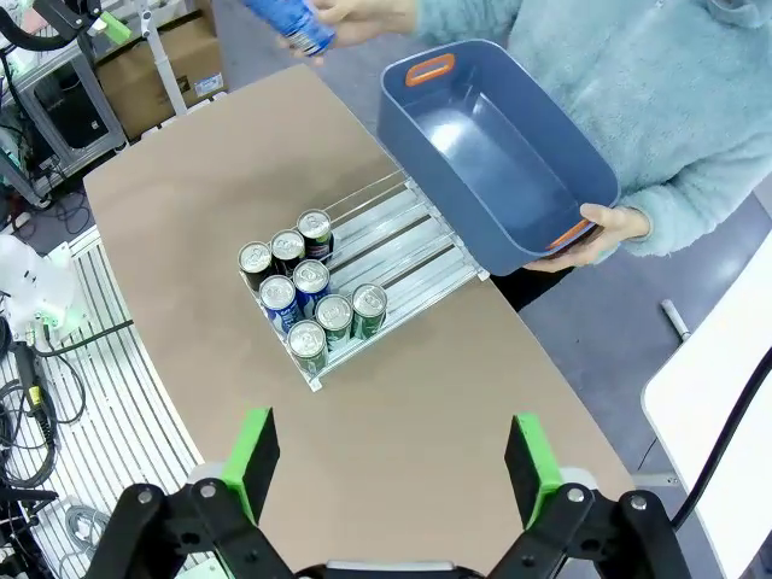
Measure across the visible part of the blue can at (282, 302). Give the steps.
Actual size ≈ 4.4 cm
Edges: (266, 311), (294, 297)
Size in the image = sqrt((294 - 266)^2 + (311 - 297)^2) = 31 px
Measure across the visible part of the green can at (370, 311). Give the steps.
Actual size ≈ 4.3 cm
Edges: (354, 311), (385, 311)
Size in the image = 385 - 354 = 31 px
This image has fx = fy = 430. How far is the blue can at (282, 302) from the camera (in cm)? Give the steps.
Distance from the camera = focal length * actual size / size in the image = 430 * 4.4 / 31 = 61.0 cm
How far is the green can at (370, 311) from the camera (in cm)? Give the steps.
Distance from the camera = focal length * actual size / size in the image = 430 * 4.3 / 31 = 59.6 cm
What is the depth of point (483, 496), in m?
0.656
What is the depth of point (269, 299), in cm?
59.0
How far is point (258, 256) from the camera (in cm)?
62.6
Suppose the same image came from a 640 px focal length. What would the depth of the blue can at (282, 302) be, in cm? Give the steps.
Distance from the camera = focal length * actual size / size in the image = 640 * 4.4 / 31 = 90.8 cm
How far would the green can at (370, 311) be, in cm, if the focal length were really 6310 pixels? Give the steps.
Distance from the camera = focal length * actual size / size in the image = 6310 * 4.3 / 31 = 875.3 cm
